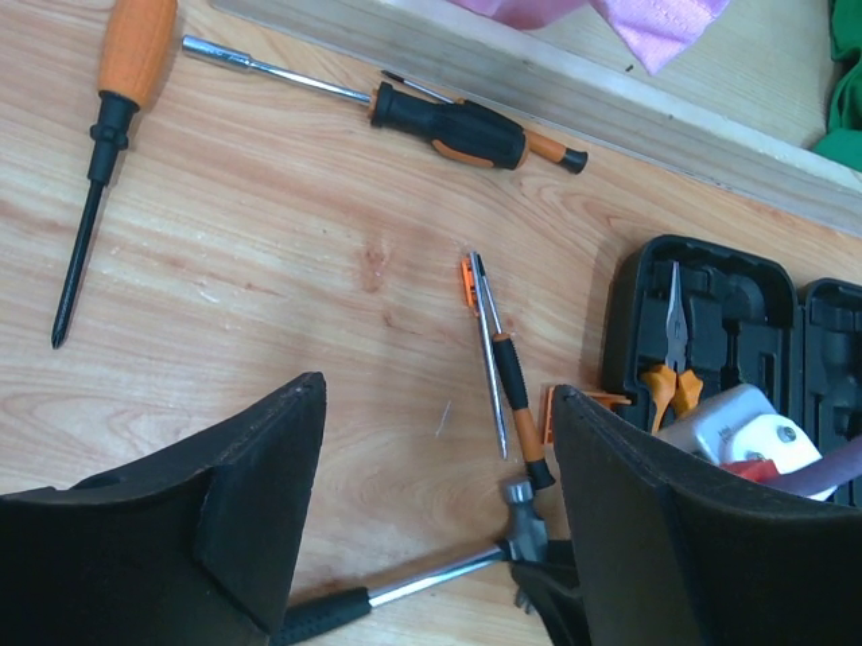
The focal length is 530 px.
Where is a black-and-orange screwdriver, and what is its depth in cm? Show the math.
Location: (468, 133)
Opposite edges: (184, 37), (529, 152)
Apparent size = √((529 − 184)² + (152 − 37)²) = 364 px
Physical size ≈ 19.7 cm
Depth = focal length × physical size ÷ apparent size = 530 × 19.7 ÷ 364 = 28.7 cm
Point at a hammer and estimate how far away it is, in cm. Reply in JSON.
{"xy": [327, 613], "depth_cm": 25.9}
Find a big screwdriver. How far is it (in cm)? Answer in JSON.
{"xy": [139, 32], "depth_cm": 24.9}
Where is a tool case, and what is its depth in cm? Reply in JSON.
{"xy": [773, 337], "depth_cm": 36.5}
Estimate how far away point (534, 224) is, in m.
0.34
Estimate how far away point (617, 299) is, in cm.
33.6
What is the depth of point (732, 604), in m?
0.06
